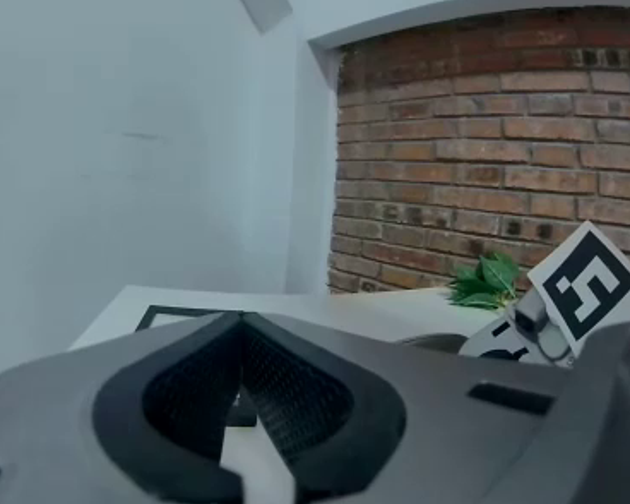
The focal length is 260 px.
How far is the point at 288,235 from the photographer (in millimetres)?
723

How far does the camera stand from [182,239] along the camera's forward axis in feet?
1.922

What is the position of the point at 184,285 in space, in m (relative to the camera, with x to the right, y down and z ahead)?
(-0.330, 0.100, 0.622)

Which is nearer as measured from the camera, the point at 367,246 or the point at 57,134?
the point at 57,134

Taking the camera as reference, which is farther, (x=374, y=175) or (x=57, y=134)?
(x=374, y=175)

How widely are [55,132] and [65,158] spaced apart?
0.181 feet

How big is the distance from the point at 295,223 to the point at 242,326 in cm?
63.8

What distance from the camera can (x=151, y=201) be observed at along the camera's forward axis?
19.39 inches

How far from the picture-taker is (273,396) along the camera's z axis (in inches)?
3.79

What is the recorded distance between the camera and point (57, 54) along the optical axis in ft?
0.738

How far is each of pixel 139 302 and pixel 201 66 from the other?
58.2 centimetres

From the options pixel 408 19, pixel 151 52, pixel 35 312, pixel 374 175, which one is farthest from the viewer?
pixel 374 175

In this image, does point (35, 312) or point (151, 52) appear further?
point (151, 52)

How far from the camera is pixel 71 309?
0.393 metres

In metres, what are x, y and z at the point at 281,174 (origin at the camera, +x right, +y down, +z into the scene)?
(-0.087, -0.215, 0.694)

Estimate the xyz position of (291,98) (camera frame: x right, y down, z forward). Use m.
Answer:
(-0.046, -0.417, 0.630)

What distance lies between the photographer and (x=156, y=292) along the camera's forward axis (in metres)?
0.433

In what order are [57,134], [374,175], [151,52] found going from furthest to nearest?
[374,175]
[151,52]
[57,134]

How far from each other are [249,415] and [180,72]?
26.54 inches

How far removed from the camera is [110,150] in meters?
0.383

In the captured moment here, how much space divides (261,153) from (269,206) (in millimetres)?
161

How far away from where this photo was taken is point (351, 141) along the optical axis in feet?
2.544

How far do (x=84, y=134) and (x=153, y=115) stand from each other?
0.162 m
